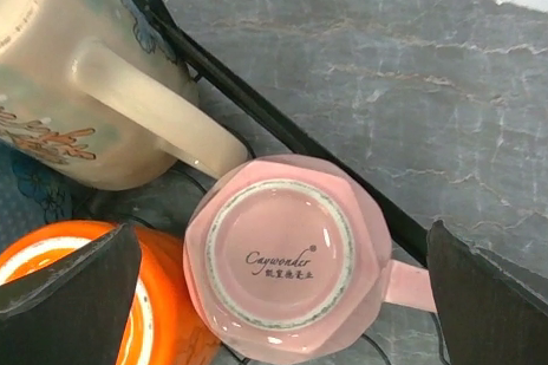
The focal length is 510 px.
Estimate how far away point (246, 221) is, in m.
0.168
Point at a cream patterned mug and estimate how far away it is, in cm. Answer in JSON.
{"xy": [47, 65], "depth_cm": 16.6}
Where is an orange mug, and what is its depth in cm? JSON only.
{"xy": [169, 347], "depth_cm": 18.7}
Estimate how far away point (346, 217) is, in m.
0.165
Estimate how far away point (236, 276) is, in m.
0.164
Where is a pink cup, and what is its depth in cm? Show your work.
Position in the image: (294, 276)
Opposite edges: (192, 297), (382, 219)
Apparent size = sqrt((382 - 192)^2 + (297 - 219)^2) = 205 px
True size: about 6.9 cm
Distance from the camera = focal length * true size / apparent size = 510 * 6.9 / 205 = 17.2 cm
